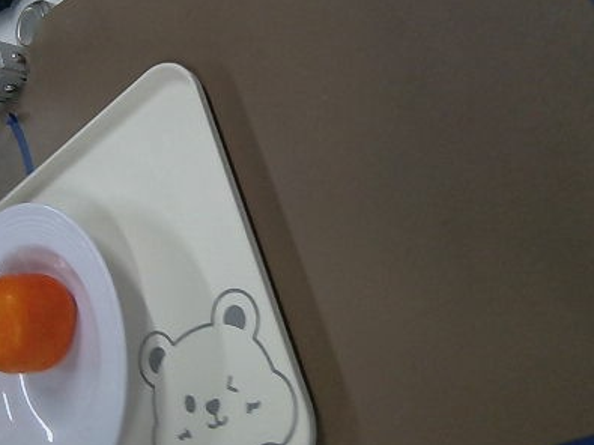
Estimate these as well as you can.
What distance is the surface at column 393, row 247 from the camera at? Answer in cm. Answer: 35.2 centimetres
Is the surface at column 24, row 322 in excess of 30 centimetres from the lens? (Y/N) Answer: Y
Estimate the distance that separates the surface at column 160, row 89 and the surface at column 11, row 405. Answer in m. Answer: 0.276 metres
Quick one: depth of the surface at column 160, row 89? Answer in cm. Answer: 45.2 centimetres
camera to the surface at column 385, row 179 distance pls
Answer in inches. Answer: 14.0 inches
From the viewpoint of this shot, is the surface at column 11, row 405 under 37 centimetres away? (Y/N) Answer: N
